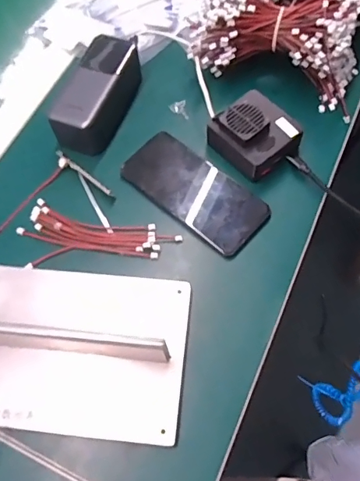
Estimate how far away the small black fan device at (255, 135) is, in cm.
47.2
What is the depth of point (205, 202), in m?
0.461
